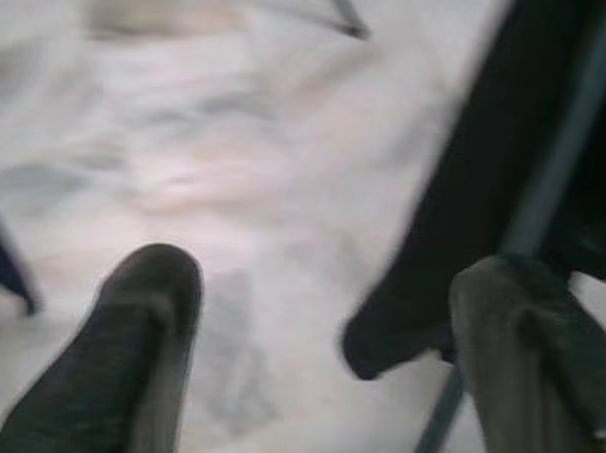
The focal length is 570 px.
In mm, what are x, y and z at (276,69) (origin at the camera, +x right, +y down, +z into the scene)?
(-51, -293, 1075)

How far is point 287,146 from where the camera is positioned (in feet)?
3.275

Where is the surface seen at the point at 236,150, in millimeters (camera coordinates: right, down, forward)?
(-117, -132, 999)

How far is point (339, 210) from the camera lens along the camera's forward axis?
3.096ft

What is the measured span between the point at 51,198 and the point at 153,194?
18.2 centimetres

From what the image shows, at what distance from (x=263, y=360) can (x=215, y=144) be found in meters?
0.393

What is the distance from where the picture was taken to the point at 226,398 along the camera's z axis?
2.720 ft

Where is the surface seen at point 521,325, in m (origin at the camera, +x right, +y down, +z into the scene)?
(0.029, 0.013, 0.077)

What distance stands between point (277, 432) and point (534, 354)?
79.1cm

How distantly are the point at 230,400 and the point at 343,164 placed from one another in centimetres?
43.2

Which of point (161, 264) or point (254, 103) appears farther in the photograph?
point (254, 103)

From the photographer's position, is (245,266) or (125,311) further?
(245,266)

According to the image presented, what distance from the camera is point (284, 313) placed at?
0.877m

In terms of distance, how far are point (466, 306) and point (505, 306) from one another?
1.5 centimetres

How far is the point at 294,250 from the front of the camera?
917 millimetres

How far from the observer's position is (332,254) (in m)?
0.913

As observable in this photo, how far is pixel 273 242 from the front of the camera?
923 mm

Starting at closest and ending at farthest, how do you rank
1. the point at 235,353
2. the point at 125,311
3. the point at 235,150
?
the point at 125,311, the point at 235,353, the point at 235,150

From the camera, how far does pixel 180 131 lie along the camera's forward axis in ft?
3.352

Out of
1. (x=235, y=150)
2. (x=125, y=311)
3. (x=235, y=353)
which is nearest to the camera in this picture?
(x=125, y=311)

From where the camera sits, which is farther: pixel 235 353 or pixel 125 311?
pixel 235 353

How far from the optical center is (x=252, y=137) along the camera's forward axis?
101.0 centimetres

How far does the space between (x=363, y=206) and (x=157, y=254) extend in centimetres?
86.1
